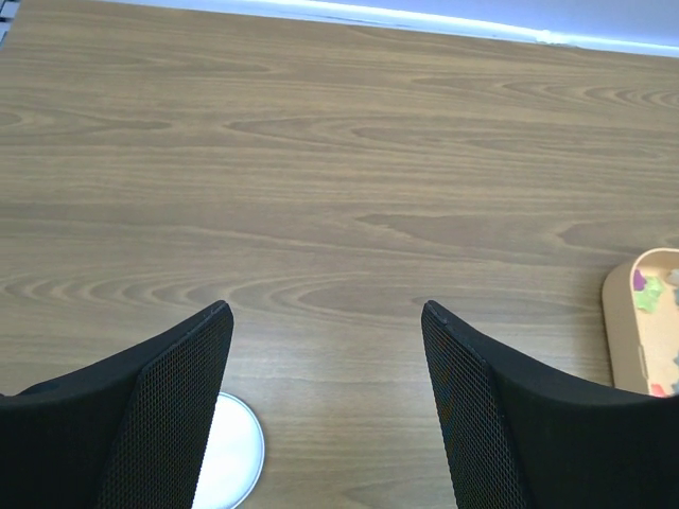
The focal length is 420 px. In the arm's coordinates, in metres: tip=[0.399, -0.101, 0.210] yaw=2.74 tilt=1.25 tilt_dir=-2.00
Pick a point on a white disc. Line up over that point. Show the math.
White disc: pixel (234, 451)
Going straight down, the gripper lands at: (313, 373)
Gap right in the image ≈ -0.056 m
Gap up in the image ≈ -0.057 m
Image right, in the arm's axes = (cos(yaw), sin(yaw)) = (cos(2.74), sin(2.74)) = (-0.920, 0.391)
Image up, in the arm's axes = (-sin(yaw), cos(yaw)) = (-0.391, -0.920)
Move = gap right × image right + gap up × image up = -0.056 × (-0.920, 0.391) + (-0.057) × (-0.391, -0.920) = (0.074, 0.031) m
Target = tip + move = (0.399, -0.101) + (0.074, 0.031) = (0.473, -0.070) m
Length of the move = √(0.074² + 0.031²) = 0.080 m
Lined up before the move (within 0.02 m)? 0.080 ≥ 0.02, so no
